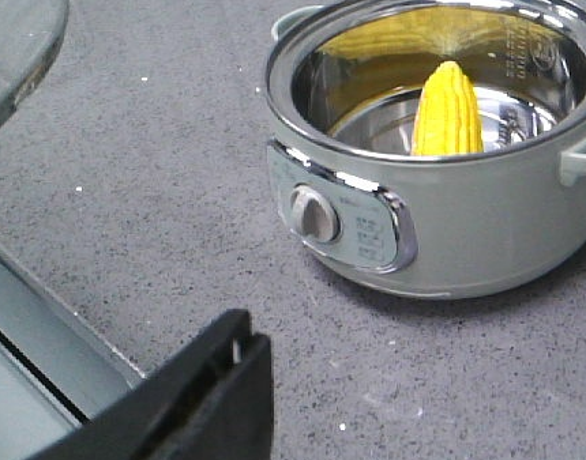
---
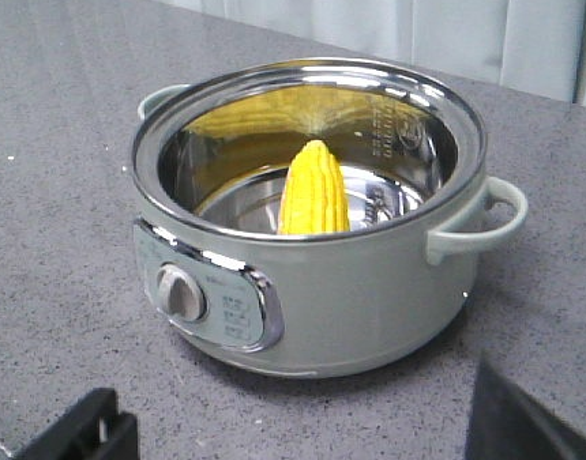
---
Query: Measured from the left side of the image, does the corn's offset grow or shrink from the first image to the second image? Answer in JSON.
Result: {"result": "shrink"}
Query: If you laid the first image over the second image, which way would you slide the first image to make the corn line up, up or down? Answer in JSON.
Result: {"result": "down"}
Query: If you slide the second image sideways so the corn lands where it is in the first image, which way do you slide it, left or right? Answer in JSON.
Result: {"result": "right"}
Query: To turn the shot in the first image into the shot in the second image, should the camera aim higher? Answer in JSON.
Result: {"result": "yes"}
